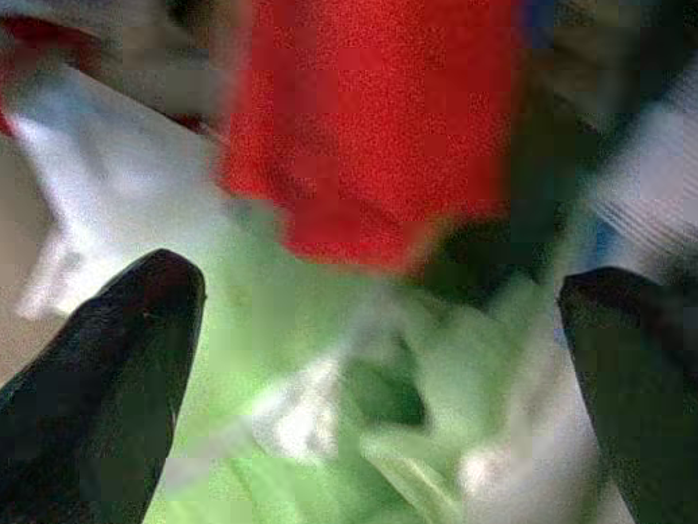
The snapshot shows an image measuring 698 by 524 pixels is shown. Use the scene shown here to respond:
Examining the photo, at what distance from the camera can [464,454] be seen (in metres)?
0.231

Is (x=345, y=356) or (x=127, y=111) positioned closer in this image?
(x=127, y=111)

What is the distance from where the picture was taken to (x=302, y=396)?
329 millimetres

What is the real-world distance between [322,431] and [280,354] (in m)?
0.067

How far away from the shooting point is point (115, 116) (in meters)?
0.224

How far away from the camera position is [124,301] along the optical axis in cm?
7.3

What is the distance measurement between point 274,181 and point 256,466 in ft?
0.837

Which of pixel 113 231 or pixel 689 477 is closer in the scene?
pixel 689 477

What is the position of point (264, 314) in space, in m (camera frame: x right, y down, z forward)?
(-0.045, 0.028, 0.294)

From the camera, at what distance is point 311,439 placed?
1.117ft

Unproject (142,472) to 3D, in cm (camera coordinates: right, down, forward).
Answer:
(-2.8, 2.8, 7.3)

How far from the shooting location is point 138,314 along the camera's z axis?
7.1 centimetres

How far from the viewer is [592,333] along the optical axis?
91mm

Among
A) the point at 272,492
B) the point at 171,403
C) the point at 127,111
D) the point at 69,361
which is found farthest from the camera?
the point at 272,492

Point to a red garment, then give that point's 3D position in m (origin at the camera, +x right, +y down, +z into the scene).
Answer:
(372, 90), at (0.004, -0.029, 0.094)

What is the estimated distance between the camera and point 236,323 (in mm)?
286

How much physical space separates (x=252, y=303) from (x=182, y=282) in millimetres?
201
